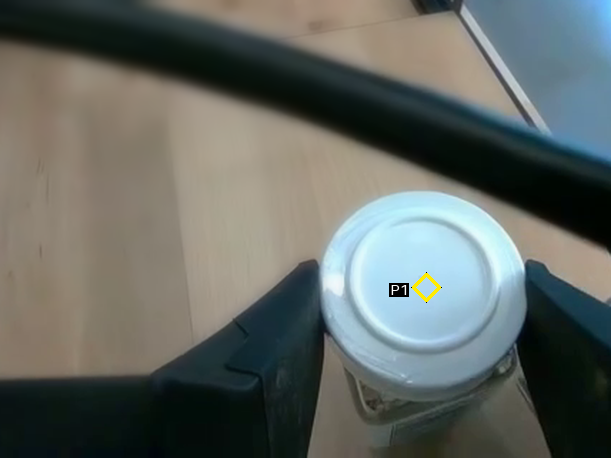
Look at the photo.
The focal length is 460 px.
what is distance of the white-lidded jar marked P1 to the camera 3.6 inches
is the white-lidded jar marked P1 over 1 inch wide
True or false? true
